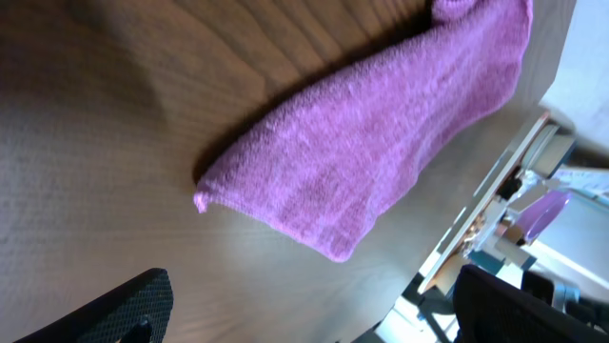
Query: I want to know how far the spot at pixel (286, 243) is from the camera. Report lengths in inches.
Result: It's 10.0 inches away.
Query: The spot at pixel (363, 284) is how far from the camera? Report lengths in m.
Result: Estimated at 0.526 metres.
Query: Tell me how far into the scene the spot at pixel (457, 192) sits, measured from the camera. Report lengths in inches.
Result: Its depth is about 26.2 inches.
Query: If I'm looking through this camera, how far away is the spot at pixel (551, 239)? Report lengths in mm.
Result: 2203 millimetres from the camera.
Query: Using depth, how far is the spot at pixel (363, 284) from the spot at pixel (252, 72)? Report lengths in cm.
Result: Somewhere around 46.8 centimetres.
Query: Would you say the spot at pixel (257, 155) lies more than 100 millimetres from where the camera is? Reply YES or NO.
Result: YES
